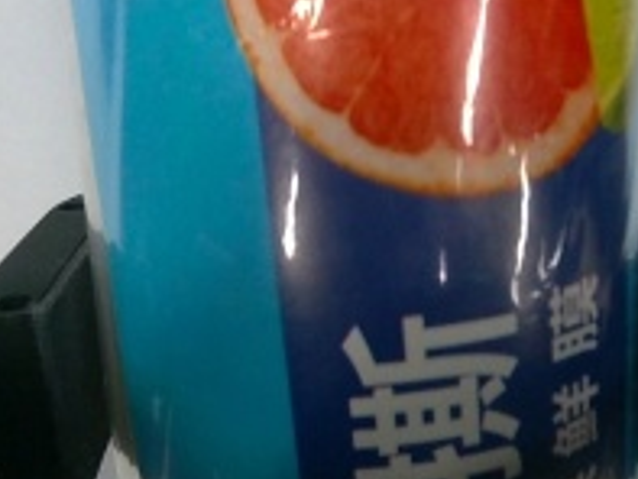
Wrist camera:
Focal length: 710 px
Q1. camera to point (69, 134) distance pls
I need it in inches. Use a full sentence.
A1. The range from the camera to point (69, 134) is 5.2 in.

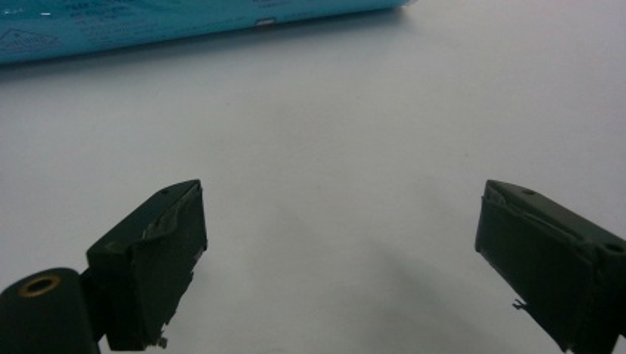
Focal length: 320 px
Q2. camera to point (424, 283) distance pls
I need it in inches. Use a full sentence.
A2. The range from the camera to point (424, 283) is 4.7 in.

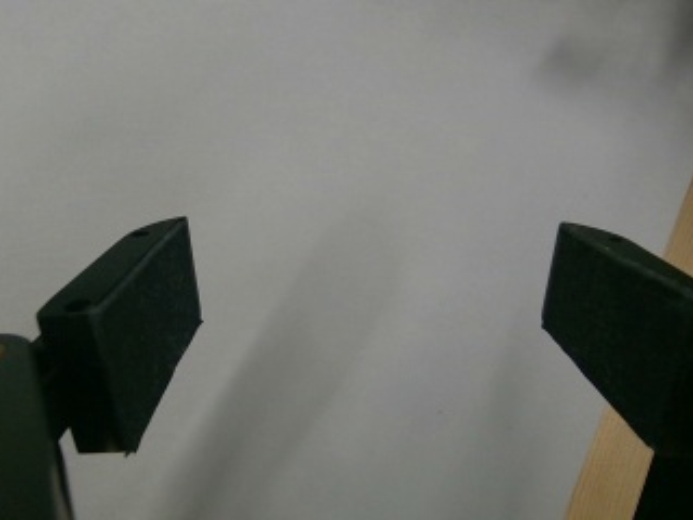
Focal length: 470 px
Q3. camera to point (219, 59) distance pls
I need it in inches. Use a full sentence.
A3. The range from the camera to point (219, 59) is 7.2 in.

